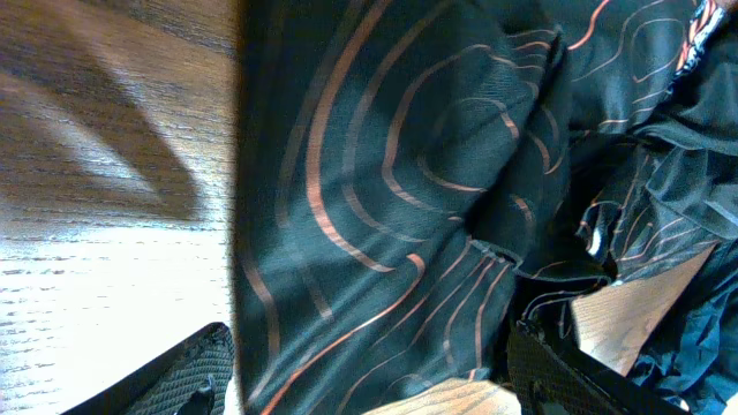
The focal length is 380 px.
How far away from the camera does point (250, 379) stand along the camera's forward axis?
139 millimetres

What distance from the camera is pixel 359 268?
0.137 metres

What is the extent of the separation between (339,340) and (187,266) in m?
0.067

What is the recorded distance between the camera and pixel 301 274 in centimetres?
12.8

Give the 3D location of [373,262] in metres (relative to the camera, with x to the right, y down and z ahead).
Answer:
(0.001, 0.020, 0.139)

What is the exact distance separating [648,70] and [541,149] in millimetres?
111

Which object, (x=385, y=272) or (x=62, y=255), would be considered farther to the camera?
(x=385, y=272)

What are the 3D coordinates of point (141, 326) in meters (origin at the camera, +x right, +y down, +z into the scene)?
(-0.072, 0.037, 0.116)

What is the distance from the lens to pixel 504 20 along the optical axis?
137mm

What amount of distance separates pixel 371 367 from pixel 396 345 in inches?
0.59

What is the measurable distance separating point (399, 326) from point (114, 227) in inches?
4.74

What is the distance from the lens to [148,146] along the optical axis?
0.315 feet

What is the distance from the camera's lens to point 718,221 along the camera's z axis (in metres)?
0.295

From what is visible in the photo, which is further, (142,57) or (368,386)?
(368,386)

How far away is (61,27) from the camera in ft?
0.256

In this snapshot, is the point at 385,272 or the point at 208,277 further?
the point at 385,272

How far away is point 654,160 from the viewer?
0.226 meters
